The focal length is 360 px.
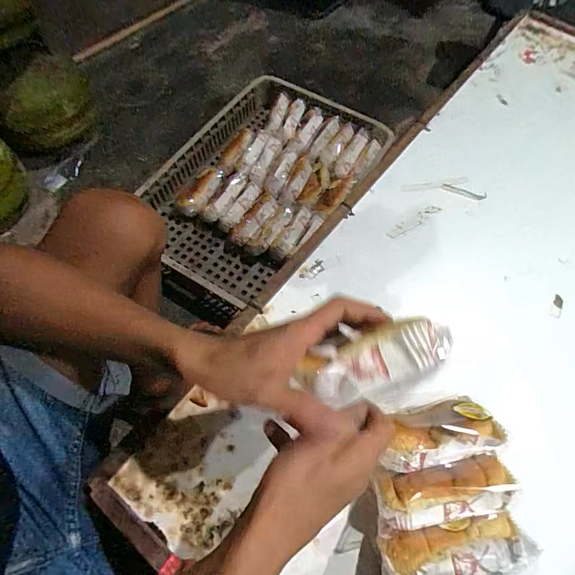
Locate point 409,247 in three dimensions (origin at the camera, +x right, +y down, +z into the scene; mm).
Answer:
(184, -60, 542)

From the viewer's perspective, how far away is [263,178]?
852mm

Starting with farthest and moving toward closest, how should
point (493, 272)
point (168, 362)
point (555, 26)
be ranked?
point (555, 26)
point (493, 272)
point (168, 362)

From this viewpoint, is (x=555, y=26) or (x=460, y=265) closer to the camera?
(x=460, y=265)

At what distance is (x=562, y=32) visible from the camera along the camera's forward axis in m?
0.773

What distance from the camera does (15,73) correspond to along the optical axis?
0.775 metres

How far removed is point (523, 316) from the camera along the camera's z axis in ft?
1.616

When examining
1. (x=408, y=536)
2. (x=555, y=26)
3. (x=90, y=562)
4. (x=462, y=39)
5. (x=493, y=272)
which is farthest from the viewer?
(x=462, y=39)

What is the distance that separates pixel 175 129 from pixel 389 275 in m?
0.999

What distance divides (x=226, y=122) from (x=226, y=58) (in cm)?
41.0

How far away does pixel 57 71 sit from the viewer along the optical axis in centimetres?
79.2

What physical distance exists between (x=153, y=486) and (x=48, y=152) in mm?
860

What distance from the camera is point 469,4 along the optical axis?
0.962 meters

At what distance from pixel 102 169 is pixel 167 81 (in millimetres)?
428

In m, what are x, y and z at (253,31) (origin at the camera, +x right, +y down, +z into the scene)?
(-0.095, -0.721, 1.007)

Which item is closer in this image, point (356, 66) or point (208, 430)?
point (208, 430)

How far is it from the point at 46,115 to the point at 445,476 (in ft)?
3.455

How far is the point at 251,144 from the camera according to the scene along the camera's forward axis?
0.894 meters

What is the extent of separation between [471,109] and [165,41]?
926mm

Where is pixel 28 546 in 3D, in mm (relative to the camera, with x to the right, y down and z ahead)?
(-250, 250, 353)

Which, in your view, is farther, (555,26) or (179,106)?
(179,106)

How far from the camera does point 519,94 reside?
687 millimetres

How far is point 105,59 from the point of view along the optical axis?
1.085 m
